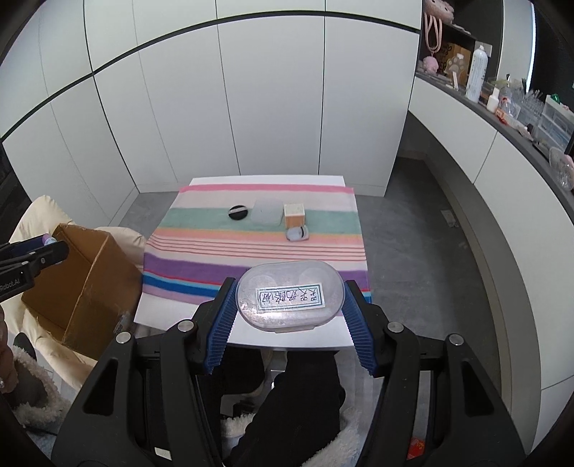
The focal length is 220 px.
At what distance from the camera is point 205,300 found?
0.46 m

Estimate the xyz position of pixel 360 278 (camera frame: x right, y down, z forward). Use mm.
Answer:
(168, 119, 482)

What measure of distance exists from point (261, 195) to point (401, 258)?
2.629 feet

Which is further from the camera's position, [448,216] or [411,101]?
[448,216]

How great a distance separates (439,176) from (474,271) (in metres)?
0.83

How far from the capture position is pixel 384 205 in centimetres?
128.2

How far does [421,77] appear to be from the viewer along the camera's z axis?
2.258ft

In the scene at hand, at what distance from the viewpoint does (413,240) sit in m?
1.10

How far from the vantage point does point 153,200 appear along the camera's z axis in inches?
55.12

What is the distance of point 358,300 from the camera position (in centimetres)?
9.3

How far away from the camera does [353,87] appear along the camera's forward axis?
850 millimetres

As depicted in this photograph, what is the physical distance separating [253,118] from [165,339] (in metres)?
1.14

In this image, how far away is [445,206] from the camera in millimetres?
1267

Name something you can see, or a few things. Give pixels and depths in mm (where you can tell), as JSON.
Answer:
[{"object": "black disc", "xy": [237, 212], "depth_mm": 614}, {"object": "clear oval case", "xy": [290, 295]}, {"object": "wooden cube", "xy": [295, 215], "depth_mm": 554}, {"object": "frosted square lid", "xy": [266, 212], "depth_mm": 608}, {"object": "white bottle", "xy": [476, 73]}, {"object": "long shelf", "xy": [487, 114]}]

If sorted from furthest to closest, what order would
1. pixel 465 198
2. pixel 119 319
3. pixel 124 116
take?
1. pixel 465 198
2. pixel 124 116
3. pixel 119 319

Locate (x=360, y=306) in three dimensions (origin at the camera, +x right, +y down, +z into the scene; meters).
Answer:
(0.032, 0.035, 0.088)

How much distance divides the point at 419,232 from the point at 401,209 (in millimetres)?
197
